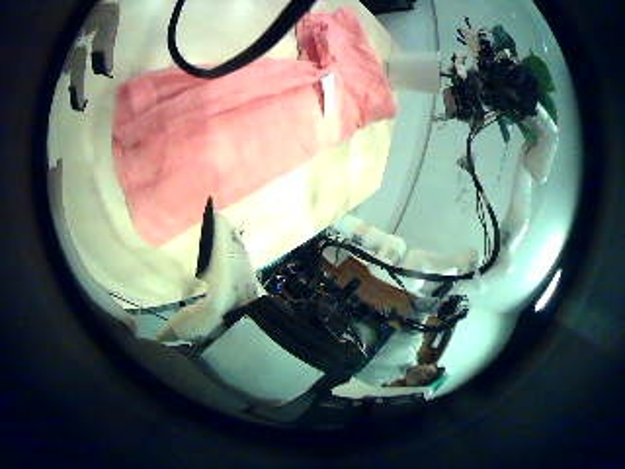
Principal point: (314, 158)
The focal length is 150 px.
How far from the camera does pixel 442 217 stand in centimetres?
91.9

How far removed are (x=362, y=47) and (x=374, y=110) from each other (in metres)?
0.158

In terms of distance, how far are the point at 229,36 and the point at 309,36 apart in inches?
5.46

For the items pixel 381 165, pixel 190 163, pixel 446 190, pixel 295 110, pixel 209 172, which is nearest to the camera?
pixel 190 163

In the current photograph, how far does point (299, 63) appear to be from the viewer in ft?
0.697

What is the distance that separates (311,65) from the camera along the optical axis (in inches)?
8.92

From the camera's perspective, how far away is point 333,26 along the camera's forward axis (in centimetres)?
24.2

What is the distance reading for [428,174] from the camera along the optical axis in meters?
0.977

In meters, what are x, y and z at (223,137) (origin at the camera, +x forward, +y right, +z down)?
(0.176, -0.121, -0.027)

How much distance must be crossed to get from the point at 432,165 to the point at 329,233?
0.943m

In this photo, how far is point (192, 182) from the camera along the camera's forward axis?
15.8cm

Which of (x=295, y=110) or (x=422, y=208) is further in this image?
(x=422, y=208)

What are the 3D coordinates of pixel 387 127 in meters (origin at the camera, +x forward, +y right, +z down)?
(0.654, 0.347, -0.145)

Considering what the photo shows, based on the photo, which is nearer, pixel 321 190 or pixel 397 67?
pixel 321 190

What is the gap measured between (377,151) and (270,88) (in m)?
0.581

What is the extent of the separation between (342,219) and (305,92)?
0.518 meters

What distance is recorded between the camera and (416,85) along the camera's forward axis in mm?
464

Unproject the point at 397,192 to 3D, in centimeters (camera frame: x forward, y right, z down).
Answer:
(120.9, 74.5, 30.8)

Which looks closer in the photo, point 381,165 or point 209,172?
point 209,172

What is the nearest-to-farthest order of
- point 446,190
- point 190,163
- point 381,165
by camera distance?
1. point 190,163
2. point 381,165
3. point 446,190

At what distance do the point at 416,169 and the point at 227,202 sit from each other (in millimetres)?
1286

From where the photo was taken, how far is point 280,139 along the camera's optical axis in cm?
24.1

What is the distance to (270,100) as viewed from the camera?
0.682 ft
